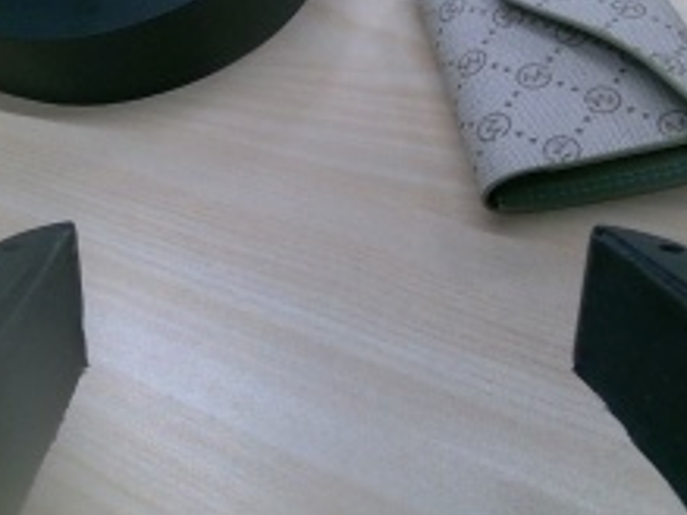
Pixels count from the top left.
Q1. What distance is there between the spot at 512,472 and the spot at 512,83? Measure in cm.
A1. 9.7 centimetres.

Q2. For this photo, is the spot at 512,472 or the spot at 525,1 closer to the camera?
A2. The spot at 512,472.

Q3. Find out if the spot at 105,127 is farther than 9 centimetres from the camera
A3. Yes.

Q4. Can you tell how far the spot at 512,83 is from the camera? Measure in cm.
A4. 18.3 centimetres.

Q5. need distance the spot at 585,419 to the spot at 105,127
Measure in cm.
A5. 16.9 centimetres.

Q6. Which of the two, the spot at 585,419 or the spot at 512,255, is further from the camera?
A6. The spot at 512,255.

Q7. More than 10 centimetres between the camera and the spot at 421,130?
A7. Yes.

